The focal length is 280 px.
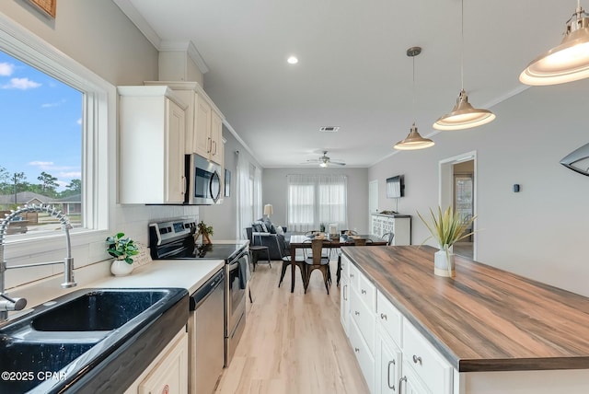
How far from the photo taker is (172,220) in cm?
250

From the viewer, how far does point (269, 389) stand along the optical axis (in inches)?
80.0

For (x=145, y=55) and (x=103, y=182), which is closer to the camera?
(x=103, y=182)

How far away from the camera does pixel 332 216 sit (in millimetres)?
9797

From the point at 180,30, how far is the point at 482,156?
12.9 ft

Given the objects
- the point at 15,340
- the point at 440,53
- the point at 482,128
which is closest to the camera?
the point at 15,340

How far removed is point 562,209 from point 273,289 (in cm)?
360

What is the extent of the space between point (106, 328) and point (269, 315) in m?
2.22

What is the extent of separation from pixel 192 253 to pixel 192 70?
1.61 m

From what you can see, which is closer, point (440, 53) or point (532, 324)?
point (532, 324)

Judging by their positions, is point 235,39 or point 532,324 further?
point 235,39

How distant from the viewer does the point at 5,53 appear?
3.84 feet

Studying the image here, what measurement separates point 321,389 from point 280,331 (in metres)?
0.95

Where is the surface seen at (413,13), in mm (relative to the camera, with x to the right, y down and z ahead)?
(827, -1274, 1934)

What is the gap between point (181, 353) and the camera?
1374mm

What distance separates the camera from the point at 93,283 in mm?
1504

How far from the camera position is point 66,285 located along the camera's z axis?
1054 millimetres

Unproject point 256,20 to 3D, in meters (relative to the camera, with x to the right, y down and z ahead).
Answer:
(-0.28, -1.27, 2.01)

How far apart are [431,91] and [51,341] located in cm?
378

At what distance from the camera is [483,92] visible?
131 inches

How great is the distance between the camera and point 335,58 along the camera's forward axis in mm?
2525

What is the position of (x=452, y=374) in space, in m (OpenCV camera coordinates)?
(0.51, 0.57, 0.90)

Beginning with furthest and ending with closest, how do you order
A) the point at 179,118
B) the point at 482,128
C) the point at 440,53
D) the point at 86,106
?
the point at 482,128, the point at 440,53, the point at 179,118, the point at 86,106
